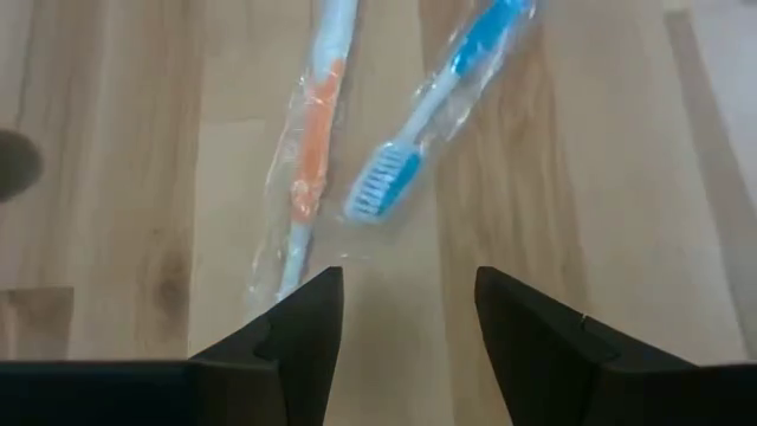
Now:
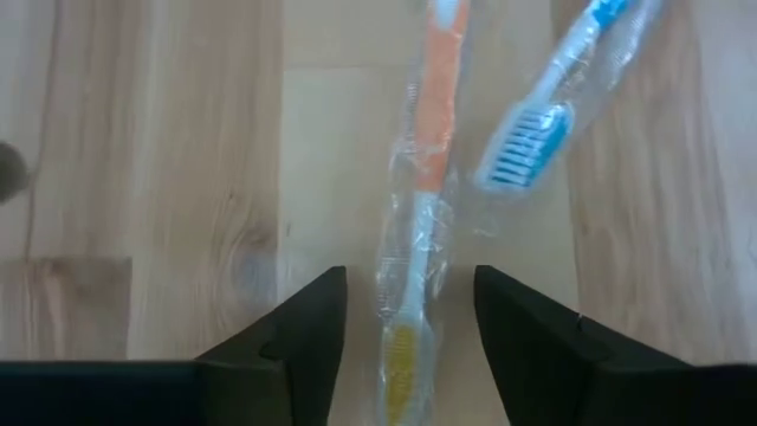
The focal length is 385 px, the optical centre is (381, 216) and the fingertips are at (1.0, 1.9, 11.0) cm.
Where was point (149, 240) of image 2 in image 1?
[88, 271]
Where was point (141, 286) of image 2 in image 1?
[79, 311]
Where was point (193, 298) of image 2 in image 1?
[123, 322]
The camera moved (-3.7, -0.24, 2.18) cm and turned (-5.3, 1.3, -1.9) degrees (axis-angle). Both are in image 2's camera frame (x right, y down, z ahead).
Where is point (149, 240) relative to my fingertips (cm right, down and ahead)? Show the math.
In image 1: (88, 271)
Lens distortion: small
Corrected for the turn = (88, 271) rotated by (5.3, -1.3, 1.9) degrees = (75, 226)
Shift in x = 75 - 149 = -74 px
Pixels from centre = 75 - 381 = -306 px
Depth = (focal length * move right - pixels from centre * move ahead) / shift = (385 * (-3.7) - (-306) * 2.18) / (-74) = (-1424.5 - (-667.08)) / (-74) = -757.42 / (-74) = 10.2 cm
Right of the camera = (x - centre x) * depth / focal length = (149 - 381) * 10.2 / 385 = -6.1 cm
Down from the camera = (y - centre y) * depth / focal length = (240 - 216) * 10.2 / 385 = 0.6 cm
Offset = (right, down, depth) - fingertips = (-6.1, 0.6, 10.2) - (1.0, 1.9, 11.0) = (-7.1, -1.3, -0.8) cm
If I closed now, would that point be between the fingertips? no
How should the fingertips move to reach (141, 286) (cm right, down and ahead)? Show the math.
In image 1: (79, 311)
Lens distortion: small
Corrected for the turn = (79, 311) rotated by (5.3, -1.3, 1.9) degrees = (68, 265)
Shift in x = 68 - 141 = -73 px
Pixels from centre = 68 - 381 = -313 px
Depth = (focal length * move right - pixels from centre * move ahead) / shift = (385 * (-3.7) - (-313) * 2.18) / (-73) = (-1424.5 - (-682.34)) / (-73) = -742.16 / (-73) = 10.2 cm
Right of the camera = (x - centre x) * depth / focal length = (141 - 381) * 10.2 / 385 = -6.4 cm
Down from the camera = (y - centre y) * depth / focal length = (286 - 216) * 10.2 / 385 = 1.9 cm
Offset = (right, down, depth) - fingertips = (-6.4, 1.9, 10.2) - (1.0, 1.9, 11.0) = (-7.4, 0.0, -0.8) cm
If I closed now, would that point be between the fingertips? no
